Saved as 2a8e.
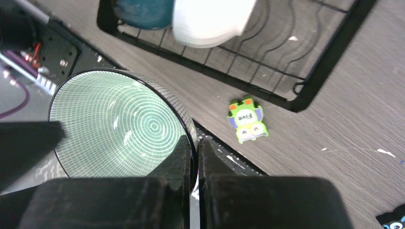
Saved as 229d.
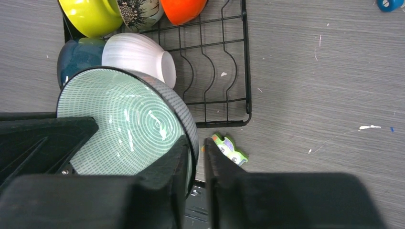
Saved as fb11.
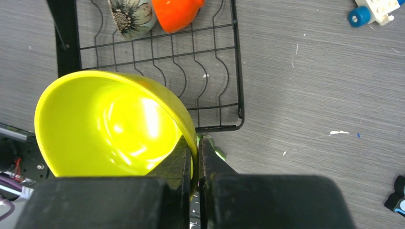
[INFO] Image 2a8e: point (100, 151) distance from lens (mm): 170
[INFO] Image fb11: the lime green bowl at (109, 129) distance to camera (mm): 170
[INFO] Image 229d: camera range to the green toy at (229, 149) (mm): 334
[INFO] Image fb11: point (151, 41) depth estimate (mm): 360
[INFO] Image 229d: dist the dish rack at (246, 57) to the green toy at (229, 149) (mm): 148
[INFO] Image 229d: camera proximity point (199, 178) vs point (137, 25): point (137, 25)
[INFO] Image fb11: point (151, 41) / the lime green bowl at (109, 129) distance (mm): 237
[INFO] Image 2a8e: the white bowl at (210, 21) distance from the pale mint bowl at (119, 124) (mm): 126
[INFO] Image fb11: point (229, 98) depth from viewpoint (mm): 351
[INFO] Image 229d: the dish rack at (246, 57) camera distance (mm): 322
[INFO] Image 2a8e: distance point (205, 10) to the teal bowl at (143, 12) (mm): 63
